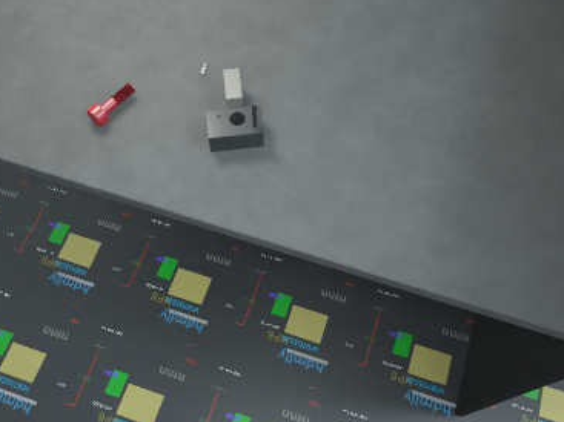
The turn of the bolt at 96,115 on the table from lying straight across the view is 49 degrees.
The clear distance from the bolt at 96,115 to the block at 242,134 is 5.9 inches.
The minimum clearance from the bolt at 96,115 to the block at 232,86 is 6.5 inches.
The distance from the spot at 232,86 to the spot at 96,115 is 9.7 inches.
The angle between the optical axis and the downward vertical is 26 degrees.
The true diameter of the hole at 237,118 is 1.1 inches.
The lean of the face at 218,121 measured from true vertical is 90 degrees.
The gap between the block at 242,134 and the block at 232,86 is 0.5 inches.
